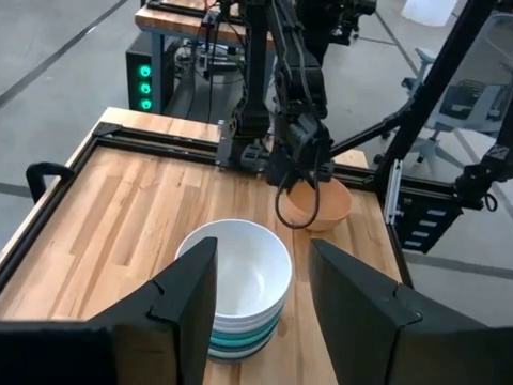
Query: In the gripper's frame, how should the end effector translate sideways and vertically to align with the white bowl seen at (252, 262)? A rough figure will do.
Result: right: 1 cm, then down: 21 cm
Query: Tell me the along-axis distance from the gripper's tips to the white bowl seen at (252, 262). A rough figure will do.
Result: approximately 35 cm
